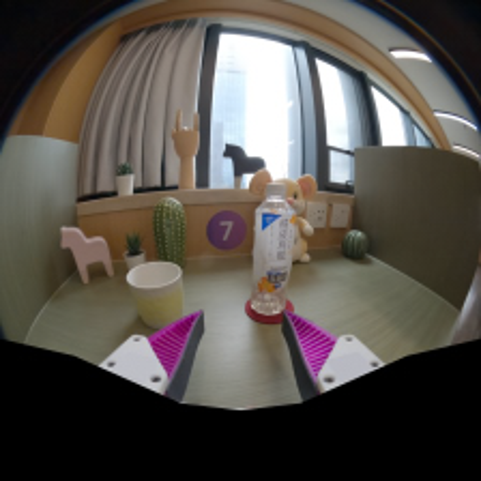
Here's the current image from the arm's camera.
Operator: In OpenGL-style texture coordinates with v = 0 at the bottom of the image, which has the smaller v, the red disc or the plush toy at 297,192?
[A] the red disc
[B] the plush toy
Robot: [A] the red disc
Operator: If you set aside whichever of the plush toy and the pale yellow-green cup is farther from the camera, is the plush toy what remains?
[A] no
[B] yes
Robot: [A] no
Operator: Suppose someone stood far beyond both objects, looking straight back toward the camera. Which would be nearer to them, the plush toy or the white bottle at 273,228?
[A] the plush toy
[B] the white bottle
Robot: [A] the plush toy
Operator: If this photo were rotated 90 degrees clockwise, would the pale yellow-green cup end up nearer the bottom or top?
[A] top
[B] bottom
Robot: [A] top
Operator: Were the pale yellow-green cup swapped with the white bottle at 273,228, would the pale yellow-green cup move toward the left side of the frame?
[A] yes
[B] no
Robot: [B] no
